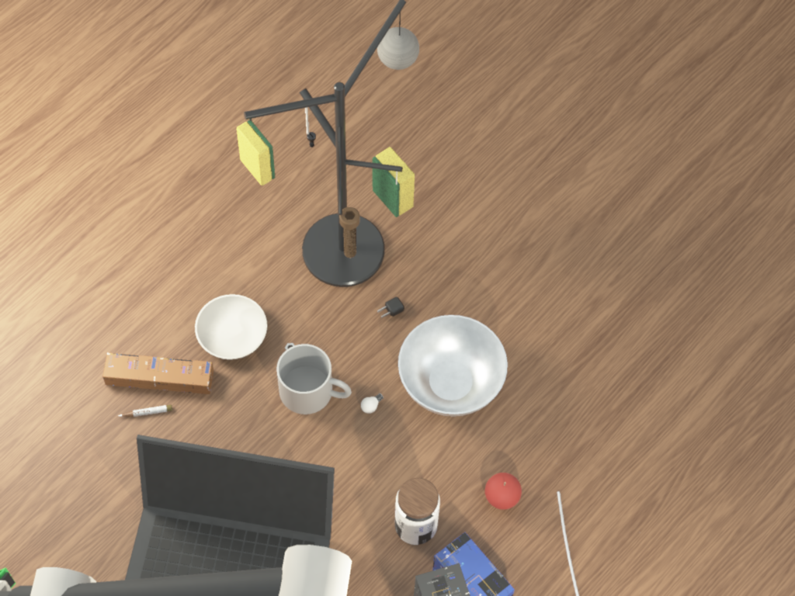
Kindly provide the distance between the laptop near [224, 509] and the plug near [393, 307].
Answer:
Approximately 0.47 metres.
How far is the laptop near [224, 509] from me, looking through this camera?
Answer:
Approximately 2.68 metres.
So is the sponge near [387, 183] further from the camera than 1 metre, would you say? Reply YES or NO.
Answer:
YES.
